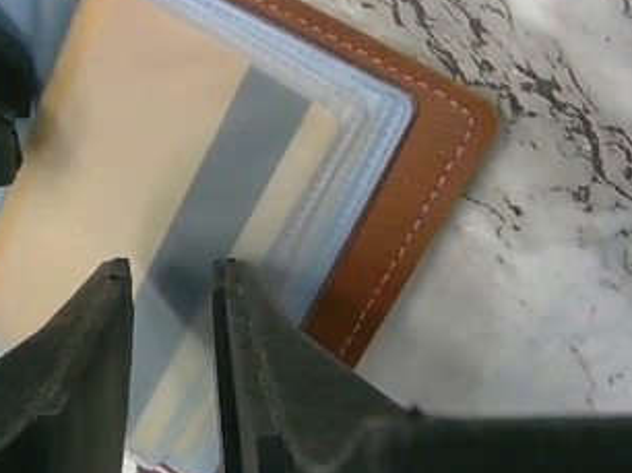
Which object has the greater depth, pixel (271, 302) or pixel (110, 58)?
Pixel (110, 58).
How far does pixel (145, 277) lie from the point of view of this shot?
6.3 inches.
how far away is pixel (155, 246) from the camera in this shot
6.2 inches.
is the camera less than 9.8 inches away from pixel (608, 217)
Yes.
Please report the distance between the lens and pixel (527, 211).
5.7 inches.
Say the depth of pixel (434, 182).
5.6 inches.
